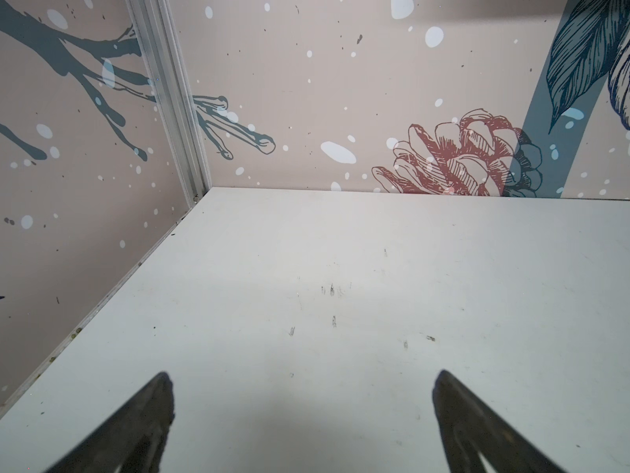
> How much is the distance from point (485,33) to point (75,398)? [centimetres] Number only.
58.7
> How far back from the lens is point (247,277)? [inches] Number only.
11.8
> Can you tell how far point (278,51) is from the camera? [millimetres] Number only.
397
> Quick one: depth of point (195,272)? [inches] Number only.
12.0
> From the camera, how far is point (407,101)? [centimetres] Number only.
41.9
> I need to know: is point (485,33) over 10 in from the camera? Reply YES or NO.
YES
